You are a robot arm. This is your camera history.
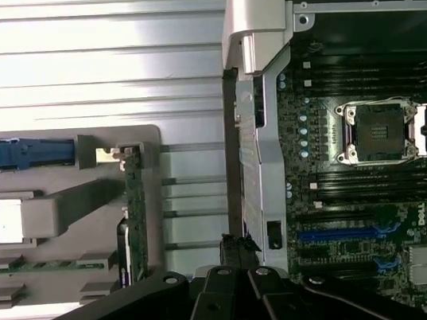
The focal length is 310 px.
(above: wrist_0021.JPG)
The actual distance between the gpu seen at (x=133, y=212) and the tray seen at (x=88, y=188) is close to 5.3cm.
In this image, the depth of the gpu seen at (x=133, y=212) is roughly 31.3cm.
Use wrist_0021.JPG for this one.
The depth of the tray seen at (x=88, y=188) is 32.0cm.
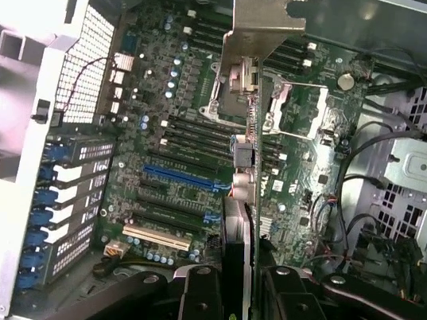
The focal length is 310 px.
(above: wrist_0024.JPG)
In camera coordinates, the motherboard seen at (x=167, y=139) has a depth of 39.0cm.
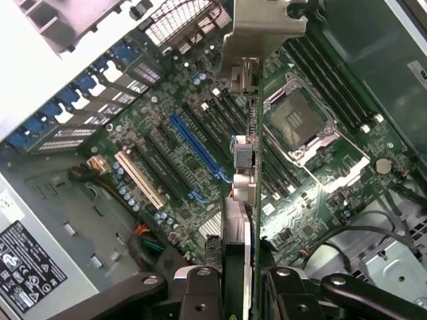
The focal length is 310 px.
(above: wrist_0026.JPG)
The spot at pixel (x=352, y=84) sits 37.4cm from the camera.
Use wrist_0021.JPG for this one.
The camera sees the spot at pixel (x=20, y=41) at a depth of 37.2cm.
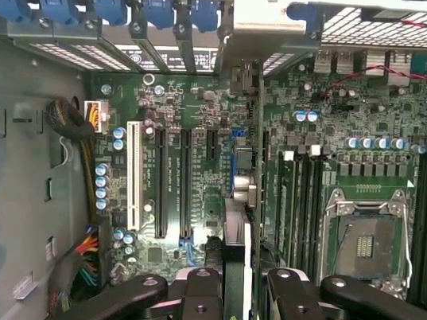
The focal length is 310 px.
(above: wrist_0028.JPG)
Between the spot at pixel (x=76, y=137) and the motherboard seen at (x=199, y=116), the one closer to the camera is the spot at pixel (x=76, y=137).
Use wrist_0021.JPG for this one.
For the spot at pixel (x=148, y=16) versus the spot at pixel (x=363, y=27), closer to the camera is the spot at pixel (x=363, y=27).
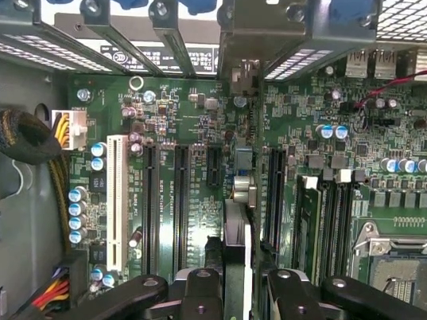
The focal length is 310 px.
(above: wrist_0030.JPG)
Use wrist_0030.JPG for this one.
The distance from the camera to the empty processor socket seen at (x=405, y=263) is 21.4cm.
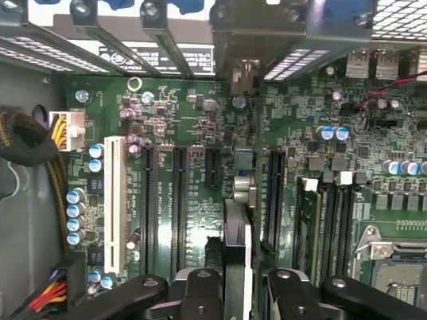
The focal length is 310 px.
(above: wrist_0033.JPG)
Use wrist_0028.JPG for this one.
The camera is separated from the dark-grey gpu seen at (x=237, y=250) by 12.7cm.
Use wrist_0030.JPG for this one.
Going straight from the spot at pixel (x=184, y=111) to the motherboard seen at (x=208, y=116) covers 1.5cm.
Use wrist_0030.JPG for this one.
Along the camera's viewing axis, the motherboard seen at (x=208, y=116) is 20.3cm out.
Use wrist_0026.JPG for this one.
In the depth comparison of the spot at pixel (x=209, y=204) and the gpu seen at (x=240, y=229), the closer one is the gpu seen at (x=240, y=229).
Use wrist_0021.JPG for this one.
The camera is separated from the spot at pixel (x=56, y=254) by 38.0cm.
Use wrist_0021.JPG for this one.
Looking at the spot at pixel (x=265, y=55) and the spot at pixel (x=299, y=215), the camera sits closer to the spot at pixel (x=265, y=55).
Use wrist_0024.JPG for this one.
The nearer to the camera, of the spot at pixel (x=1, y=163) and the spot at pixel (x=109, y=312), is the spot at pixel (x=109, y=312).
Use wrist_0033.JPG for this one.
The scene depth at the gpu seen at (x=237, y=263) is 13.7cm.
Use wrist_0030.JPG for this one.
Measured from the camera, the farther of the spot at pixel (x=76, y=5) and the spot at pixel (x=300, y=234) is the spot at pixel (x=300, y=234).
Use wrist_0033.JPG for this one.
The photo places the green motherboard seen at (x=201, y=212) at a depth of 20.8cm.
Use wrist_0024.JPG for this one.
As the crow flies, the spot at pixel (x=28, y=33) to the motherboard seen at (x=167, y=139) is 23.1cm.
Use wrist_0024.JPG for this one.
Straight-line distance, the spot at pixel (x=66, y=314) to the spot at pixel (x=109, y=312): 1.0cm.
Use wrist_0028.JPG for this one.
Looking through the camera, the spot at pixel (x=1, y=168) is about 15.3cm away.
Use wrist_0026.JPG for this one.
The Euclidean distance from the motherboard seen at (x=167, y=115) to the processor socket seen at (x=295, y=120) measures 15.8cm.
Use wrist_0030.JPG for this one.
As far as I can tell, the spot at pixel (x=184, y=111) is 20.2cm from the camera.
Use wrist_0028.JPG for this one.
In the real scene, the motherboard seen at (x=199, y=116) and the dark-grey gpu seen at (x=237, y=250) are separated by 14.8cm, point to point.
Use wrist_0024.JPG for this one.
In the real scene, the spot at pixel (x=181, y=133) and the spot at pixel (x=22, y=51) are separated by 20.8cm, point to point.
